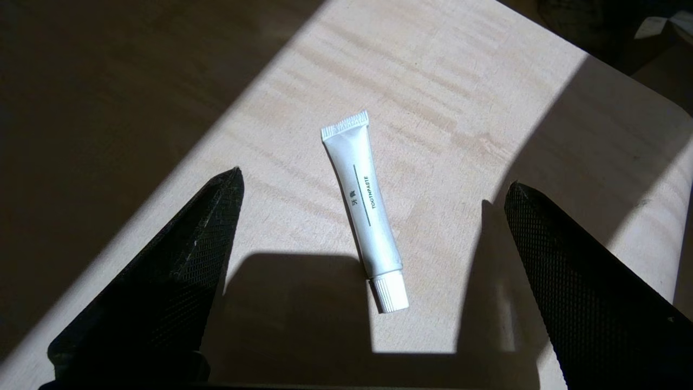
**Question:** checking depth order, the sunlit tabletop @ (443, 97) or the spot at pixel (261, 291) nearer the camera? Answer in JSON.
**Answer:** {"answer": "spot at pixel (261, 291)"}

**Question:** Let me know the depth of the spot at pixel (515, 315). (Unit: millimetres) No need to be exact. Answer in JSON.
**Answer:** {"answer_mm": 135}

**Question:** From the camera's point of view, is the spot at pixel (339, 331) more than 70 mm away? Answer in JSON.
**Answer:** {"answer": true}

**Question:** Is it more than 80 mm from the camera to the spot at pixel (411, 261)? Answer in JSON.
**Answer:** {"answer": true}

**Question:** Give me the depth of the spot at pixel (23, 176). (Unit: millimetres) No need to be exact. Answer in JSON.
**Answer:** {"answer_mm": 119}

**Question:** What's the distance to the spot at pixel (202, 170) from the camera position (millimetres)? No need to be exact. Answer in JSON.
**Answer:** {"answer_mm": 130}

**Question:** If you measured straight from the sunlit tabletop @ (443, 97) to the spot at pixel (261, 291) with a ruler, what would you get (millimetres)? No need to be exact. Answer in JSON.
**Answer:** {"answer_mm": 115}

